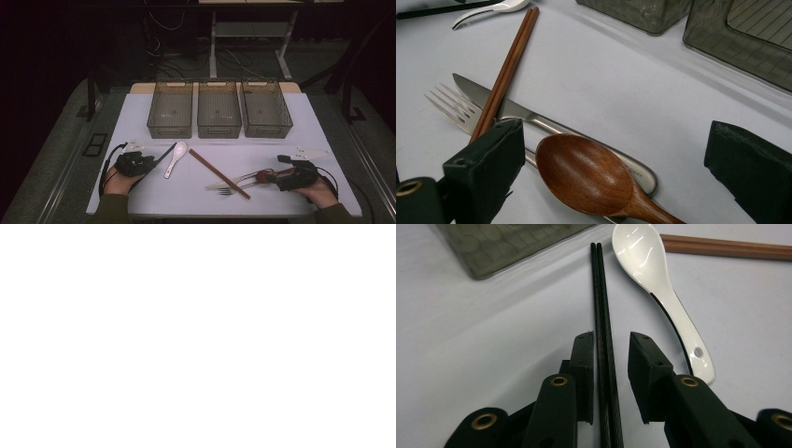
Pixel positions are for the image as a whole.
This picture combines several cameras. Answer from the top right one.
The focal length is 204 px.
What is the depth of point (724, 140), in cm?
7.6
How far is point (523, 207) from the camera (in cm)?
13.2
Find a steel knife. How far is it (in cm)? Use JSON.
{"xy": [536, 119], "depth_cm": 16.9}
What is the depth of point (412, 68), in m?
0.255
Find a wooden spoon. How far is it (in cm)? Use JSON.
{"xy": [583, 172], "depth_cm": 12.2}
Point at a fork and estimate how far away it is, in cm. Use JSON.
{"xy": [452, 107], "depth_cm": 19.9}
